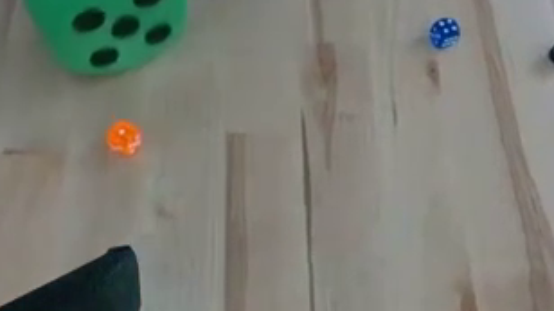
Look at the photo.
**Tell me the distance from the viewpoint to the spot at x=175, y=248. I need it in cm. Use a full sentence.**
The camera is separated from the spot at x=175, y=248 by 30.7 centimeters.

**Tell me the distance from the viewpoint to the spot at x=132, y=234. I need it in cm. Use a full sentence.**
The camera is separated from the spot at x=132, y=234 by 31.0 centimeters.

**Tell me the distance from the viewpoint to the spot at x=508, y=155. I need it in cm. Use a full sentence.**
The camera is separated from the spot at x=508, y=155 by 33.8 centimeters.

**Tell me the distance from the viewpoint to the spot at x=369, y=295. I need it in cm. Use a full sentence.**
The camera is separated from the spot at x=369, y=295 by 29.8 centimeters.

**Tell me the distance from the viewpoint to the spot at x=502, y=72. I need it in cm. Use a full sentence.**
The camera is separated from the spot at x=502, y=72 by 36.5 centimeters.

